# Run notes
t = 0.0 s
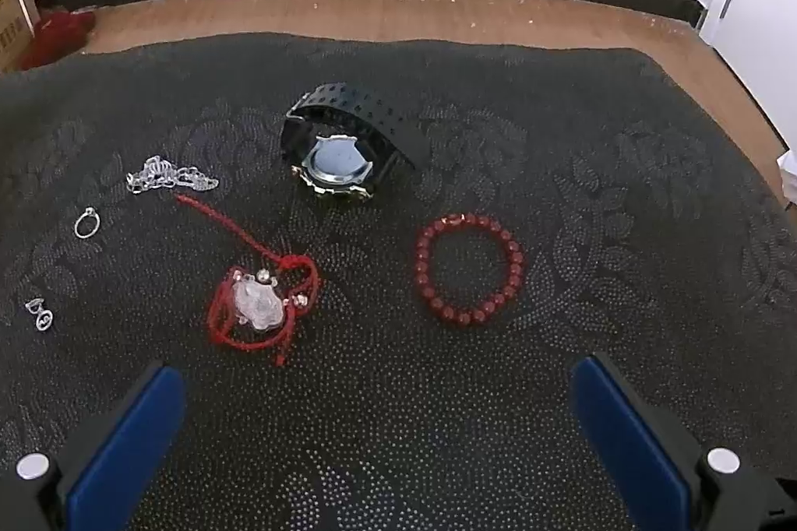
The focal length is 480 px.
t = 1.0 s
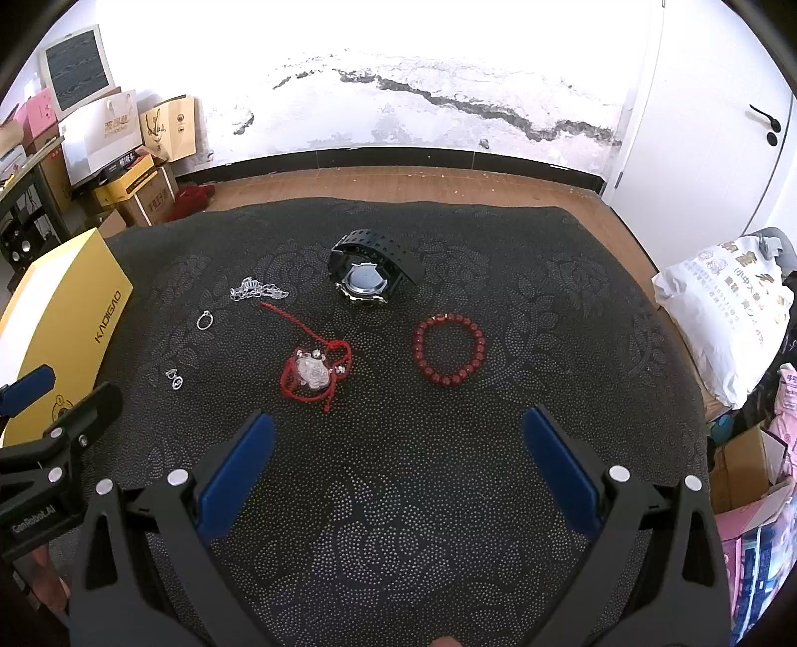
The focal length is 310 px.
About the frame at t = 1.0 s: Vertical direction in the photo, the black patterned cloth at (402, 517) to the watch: up.
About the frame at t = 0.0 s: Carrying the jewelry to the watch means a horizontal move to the left in the frame.
